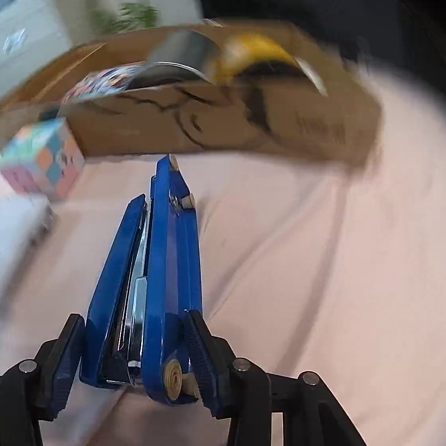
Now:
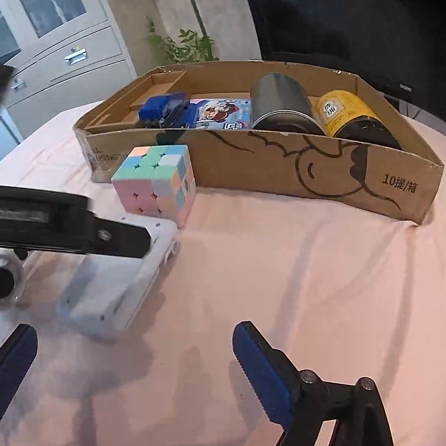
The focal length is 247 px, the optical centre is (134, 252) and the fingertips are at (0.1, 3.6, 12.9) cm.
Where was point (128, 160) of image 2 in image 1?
[12, 141]
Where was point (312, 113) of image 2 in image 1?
[205, 64]
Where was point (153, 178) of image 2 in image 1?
[21, 158]
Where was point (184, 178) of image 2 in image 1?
[60, 153]
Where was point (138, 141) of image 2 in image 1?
[26, 120]
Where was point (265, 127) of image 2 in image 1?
[140, 86]
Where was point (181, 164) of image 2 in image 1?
[53, 139]
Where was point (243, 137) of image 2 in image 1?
[112, 100]
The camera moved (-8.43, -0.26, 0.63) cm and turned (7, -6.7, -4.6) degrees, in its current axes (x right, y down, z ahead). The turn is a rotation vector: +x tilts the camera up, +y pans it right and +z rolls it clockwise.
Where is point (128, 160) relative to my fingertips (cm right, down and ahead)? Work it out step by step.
Match in image 1: (12, 141)
Lens distortion: too large to triangulate
Depth by eye ≈ 23.2 cm
Right of the camera ≈ -0.6 cm
Down from the camera ≈ -9.2 cm
Offset = (right, down, depth) - fingertips = (-0.6, -9.2, 23.2) - (0.1, 3.6, 12.9) = (-0.7, -12.8, 10.3) cm
Between the fingers? no
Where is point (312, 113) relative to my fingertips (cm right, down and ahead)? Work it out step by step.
Match in image 1: (205, 64)
Lens distortion: too large to triangulate
Depth by eye ≈ 16.4 cm
Right of the camera ≈ 17.6 cm
Down from the camera ≈ -13.7 cm
Offset = (right, down, depth) - fingertips = (17.6, -13.7, 16.4) - (0.1, 3.6, 12.9) = (17.5, -17.3, 3.5) cm
Between the fingers? no
